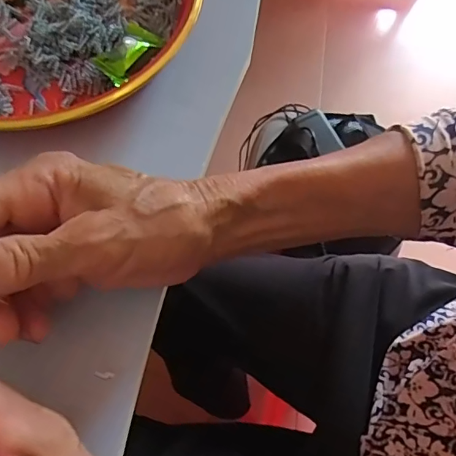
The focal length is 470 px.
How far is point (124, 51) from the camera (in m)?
0.287
